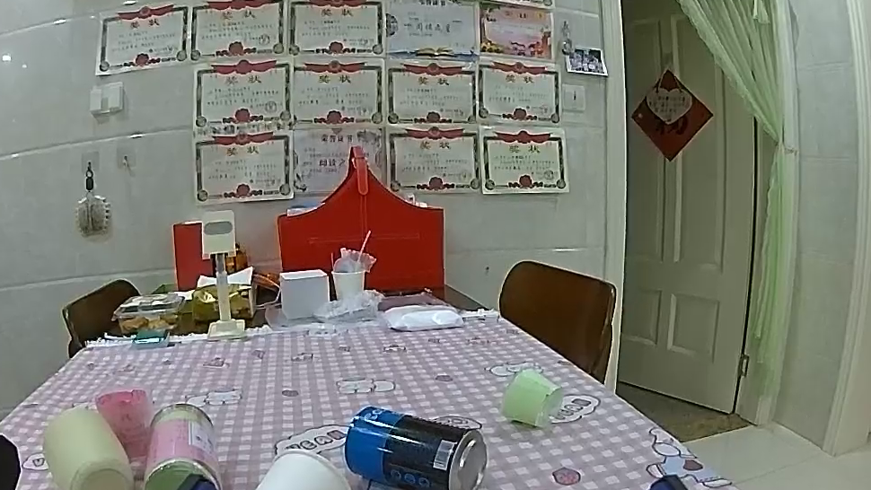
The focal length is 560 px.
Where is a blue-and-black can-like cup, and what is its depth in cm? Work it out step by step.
Position in the image: (417, 453)
Endpoints: (344, 442), (484, 471)
Size in pixels = sqrt((484 - 344)^2 + (471 - 442)^2) = 143 px
True size: about 12.4 cm
Depth = focal length * true size / size in pixels = 560 * 12.4 / 143 = 48.6 cm
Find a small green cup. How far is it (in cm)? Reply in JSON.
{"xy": [530, 397], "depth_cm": 58.6}
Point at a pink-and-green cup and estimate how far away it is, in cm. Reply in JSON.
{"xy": [178, 453], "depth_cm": 40.1}
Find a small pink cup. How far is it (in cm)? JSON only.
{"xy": [124, 415], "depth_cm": 49.7}
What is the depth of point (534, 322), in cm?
117.3
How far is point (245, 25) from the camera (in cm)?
132.0
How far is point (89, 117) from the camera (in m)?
1.268
